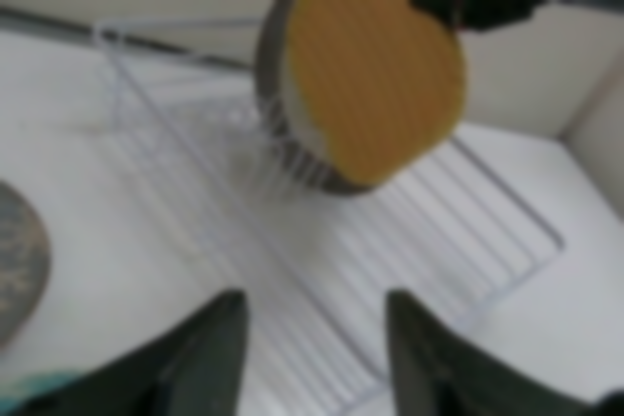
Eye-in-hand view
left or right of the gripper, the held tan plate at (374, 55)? right
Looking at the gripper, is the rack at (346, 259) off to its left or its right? right
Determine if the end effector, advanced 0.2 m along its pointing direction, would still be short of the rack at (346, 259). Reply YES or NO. YES
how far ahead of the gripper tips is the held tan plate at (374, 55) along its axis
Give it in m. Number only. 0.348
